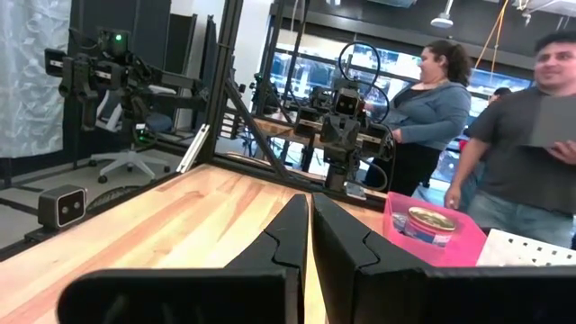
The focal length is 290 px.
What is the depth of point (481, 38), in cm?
413.2
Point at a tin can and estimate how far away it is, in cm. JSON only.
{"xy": [430, 228], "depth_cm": 51.7}
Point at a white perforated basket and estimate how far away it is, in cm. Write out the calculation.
Pixel: (544, 256)
Edges: (483, 247), (563, 247)
Apparent size = 563 − 483 = 80 px
Physical size ≈ 11.2 cm
Distance = focal length × physical size ÷ apparent size = 290 × 11.2 ÷ 80 = 40.6 cm
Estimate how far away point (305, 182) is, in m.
0.777
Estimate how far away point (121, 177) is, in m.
2.530
